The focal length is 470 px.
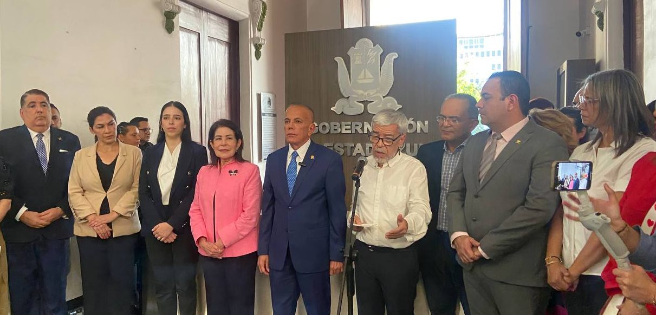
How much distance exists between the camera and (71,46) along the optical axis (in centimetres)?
344

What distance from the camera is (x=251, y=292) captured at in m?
2.51

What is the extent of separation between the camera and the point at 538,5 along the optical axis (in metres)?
5.91

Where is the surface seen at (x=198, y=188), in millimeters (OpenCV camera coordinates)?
(-721, 170, 2590)

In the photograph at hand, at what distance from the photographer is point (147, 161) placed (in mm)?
2746

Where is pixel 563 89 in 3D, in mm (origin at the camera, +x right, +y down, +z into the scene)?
(2711, -784, 5363)

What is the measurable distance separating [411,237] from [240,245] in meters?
0.93

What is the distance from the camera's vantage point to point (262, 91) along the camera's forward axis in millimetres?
6141

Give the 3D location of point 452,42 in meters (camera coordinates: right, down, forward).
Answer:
(1.17, -1.08, 4.37)

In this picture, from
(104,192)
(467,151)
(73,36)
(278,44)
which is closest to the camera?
(467,151)

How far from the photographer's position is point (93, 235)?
8.87 feet

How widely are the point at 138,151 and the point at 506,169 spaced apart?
2.15 metres

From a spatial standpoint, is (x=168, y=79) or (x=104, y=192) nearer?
(x=104, y=192)

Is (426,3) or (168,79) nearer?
(168,79)

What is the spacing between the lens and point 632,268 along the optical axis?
121 cm

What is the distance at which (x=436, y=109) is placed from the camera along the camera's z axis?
4359mm

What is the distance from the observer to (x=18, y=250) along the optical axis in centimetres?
276

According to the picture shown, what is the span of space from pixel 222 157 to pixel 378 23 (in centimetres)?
497

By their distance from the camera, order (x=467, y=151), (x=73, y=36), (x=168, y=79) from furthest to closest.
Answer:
(x=168, y=79)
(x=73, y=36)
(x=467, y=151)

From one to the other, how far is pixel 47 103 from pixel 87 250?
39.4 inches

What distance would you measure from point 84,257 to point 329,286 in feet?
4.85

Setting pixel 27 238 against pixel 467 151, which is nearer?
pixel 467 151

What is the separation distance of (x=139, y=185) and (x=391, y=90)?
2.63m
